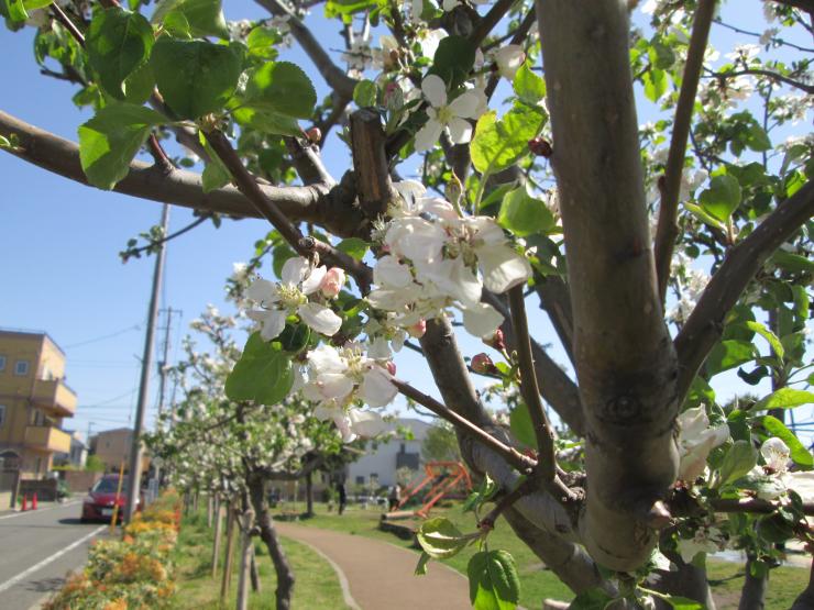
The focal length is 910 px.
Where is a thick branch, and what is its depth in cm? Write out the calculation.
Position in the image: (281, 218)
Edge pixels: (206, 136), (364, 290)
Size in the image = √((364 − 206)² + (290 − 136)²) = 221 px
Real size ≈ 12.4 cm
Depth = focal length × real size / size in the image = 910 × 12.4 / 221 = 51.1 cm
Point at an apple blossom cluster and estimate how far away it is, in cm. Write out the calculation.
Position in the image: (443, 266)
Edge pixels: (378, 259), (530, 275)
Size in the image = √((530 − 378)² + (275 − 259)²) = 153 px
Real size ≈ 8.0 cm
Depth = focal length × real size / size in the image = 910 × 8.0 / 153 = 47.6 cm
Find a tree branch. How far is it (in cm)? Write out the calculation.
Position in the image: (532, 388)
Edge pixels: (515, 287), (550, 480)
Size in the image = √((550 − 515)² + (480 − 287)²) = 196 px
Real size ≈ 10.8 cm
Depth = focal length × real size / size in the image = 910 × 10.8 / 196 = 50.1 cm
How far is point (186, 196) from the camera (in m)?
0.546
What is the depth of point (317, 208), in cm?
58.0
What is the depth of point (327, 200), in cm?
58.2
